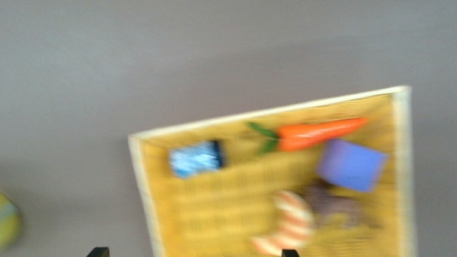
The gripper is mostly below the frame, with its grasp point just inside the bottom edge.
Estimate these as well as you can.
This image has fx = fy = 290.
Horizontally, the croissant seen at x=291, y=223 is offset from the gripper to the right.
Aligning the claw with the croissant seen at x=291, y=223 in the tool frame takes 13.3 cm to the right and 9.5 cm down.
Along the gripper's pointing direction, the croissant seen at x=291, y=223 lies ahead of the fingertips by 29.9 cm.
